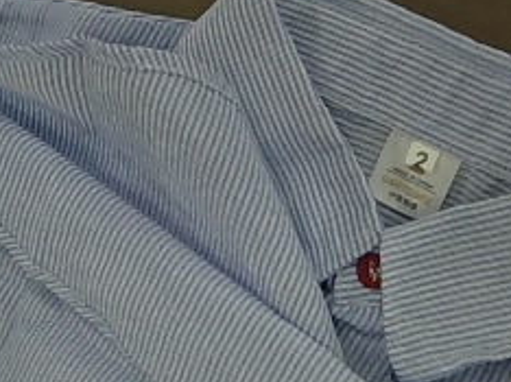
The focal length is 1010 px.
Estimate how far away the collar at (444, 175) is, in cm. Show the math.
Real size ≈ 9.4 cm
Edge pixels: (384, 320), (496, 50)
Apparent size = √((496 − 384)² + (320 − 50)²) = 292 px
Distance from the camera = focal length × real size / apparent size = 1010 × 9.4 / 292 = 32.5 cm
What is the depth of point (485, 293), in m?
0.320
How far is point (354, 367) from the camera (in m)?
0.348
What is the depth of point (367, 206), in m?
0.343
